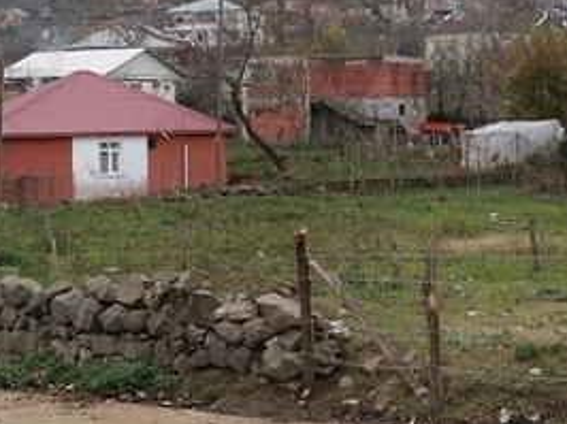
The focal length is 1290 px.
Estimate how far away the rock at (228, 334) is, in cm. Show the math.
Endpoints: (214, 332), (244, 332)
Real size ≈ 31.3 cm
Size in pixels = 244 - 214 = 30 px
Depth = focal length · real size / size in pixels = 1290 · 31.3 / 30 = 1345.9 cm
